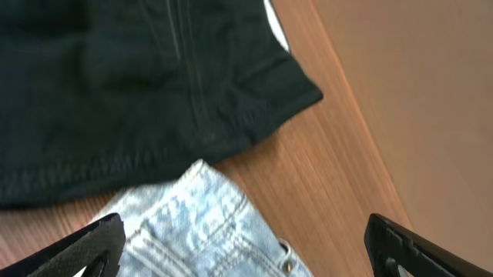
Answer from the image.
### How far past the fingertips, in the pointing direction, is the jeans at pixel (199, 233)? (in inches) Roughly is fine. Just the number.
2

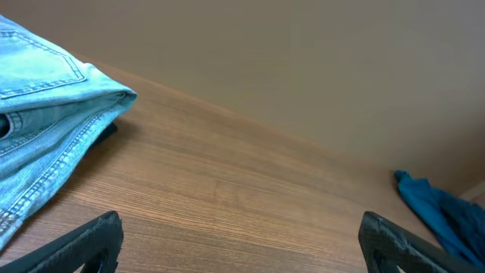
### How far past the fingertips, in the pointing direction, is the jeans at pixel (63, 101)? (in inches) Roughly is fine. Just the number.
7

